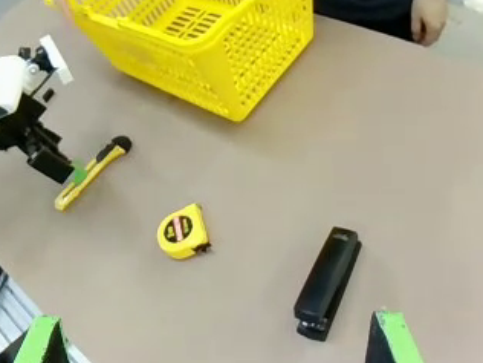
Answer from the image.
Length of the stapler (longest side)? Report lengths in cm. 12.1 cm.
